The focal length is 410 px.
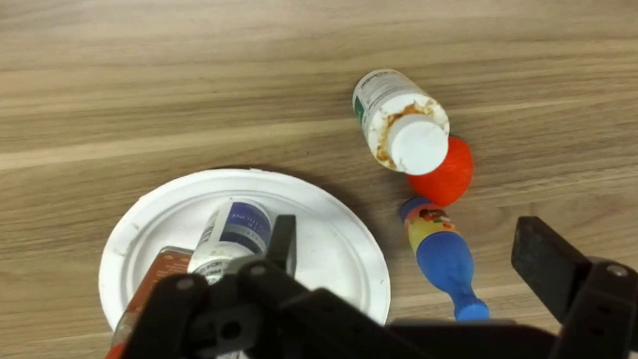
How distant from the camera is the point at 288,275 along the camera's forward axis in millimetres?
115

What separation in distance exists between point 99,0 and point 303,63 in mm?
125

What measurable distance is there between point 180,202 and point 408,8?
0.196 m

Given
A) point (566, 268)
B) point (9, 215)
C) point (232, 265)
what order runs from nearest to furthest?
point (566, 268) < point (232, 265) < point (9, 215)

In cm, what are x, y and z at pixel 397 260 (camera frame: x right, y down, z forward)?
(6.3, 6.6, 32.7)

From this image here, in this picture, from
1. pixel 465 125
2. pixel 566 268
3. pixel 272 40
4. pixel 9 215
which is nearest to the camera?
pixel 566 268

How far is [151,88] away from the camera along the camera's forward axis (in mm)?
267

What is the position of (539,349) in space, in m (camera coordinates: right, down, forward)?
(0.047, 0.037, 0.087)

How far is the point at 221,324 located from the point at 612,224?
330mm

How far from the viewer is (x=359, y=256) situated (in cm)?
30.1

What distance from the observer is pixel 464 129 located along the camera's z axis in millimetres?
283

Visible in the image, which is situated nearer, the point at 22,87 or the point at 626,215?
the point at 22,87

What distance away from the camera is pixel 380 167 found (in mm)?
293

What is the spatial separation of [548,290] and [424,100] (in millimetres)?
102

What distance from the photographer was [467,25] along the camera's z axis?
254 mm

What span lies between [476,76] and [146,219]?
24.4cm

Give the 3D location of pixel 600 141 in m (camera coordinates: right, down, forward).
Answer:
(0.203, -0.027, 0.288)

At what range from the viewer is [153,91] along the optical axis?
0.268m

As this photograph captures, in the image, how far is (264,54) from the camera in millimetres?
259

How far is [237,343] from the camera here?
0.116 metres

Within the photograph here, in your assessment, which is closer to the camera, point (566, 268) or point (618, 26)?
point (566, 268)

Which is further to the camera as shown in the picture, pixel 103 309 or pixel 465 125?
pixel 103 309

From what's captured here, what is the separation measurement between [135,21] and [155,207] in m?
0.119
